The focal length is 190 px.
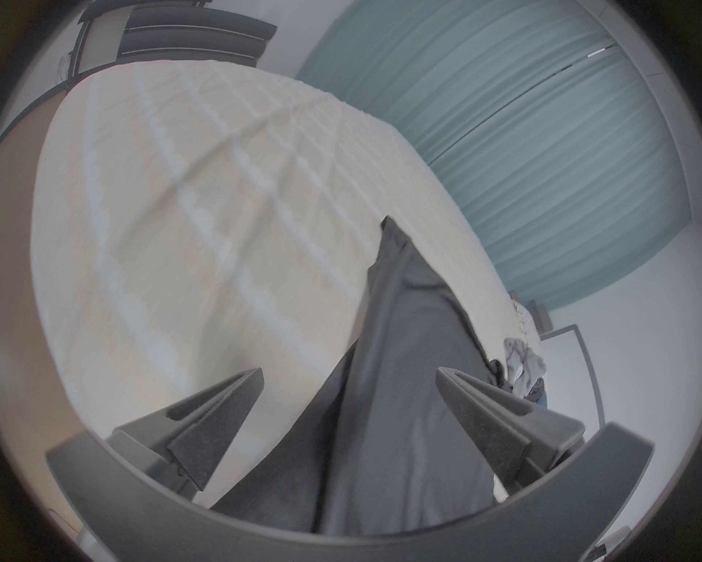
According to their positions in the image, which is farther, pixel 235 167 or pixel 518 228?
pixel 518 228

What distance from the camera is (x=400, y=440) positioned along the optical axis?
5.61 inches

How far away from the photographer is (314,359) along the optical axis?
13.5cm

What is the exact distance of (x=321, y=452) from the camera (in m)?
0.103

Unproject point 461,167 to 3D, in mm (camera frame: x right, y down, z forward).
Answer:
(816, -824, 1129)

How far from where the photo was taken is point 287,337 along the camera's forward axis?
0.424 feet

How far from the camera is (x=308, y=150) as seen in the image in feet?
0.799

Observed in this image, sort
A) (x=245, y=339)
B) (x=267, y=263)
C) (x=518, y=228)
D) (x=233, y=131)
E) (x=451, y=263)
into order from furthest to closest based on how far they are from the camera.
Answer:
(x=518, y=228) > (x=451, y=263) > (x=233, y=131) > (x=267, y=263) > (x=245, y=339)

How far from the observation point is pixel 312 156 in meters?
0.244

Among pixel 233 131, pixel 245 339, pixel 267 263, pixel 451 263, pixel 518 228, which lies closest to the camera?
pixel 245 339

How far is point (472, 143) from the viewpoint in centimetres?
100.1

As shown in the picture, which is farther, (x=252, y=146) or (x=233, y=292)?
(x=252, y=146)

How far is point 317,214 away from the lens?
20.0 cm

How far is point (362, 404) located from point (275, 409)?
0.069 meters

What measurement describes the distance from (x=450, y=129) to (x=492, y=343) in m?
1.416

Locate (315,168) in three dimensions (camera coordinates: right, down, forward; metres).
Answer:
(-0.047, -0.153, 0.234)

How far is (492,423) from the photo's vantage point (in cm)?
4.5

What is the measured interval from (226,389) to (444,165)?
5.322 ft

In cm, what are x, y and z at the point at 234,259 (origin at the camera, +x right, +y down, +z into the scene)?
(-8.4, -1.6, 12.6)

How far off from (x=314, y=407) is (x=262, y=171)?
0.222 metres

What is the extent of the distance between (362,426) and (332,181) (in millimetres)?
283

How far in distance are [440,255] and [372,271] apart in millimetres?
252

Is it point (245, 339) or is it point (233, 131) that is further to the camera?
point (233, 131)
